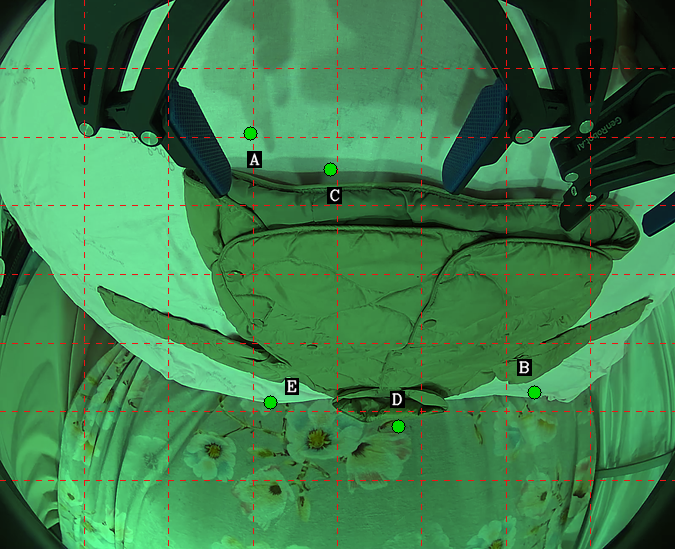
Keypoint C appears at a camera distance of 22.5 centimetres.
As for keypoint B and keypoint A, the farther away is keypoint B.
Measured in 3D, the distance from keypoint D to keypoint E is 37.9 centimetres.
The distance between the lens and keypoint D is 61.6 centimetres.
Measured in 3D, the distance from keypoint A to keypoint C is 8.1 centimetres.
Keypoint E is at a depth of 68.7 centimetres.
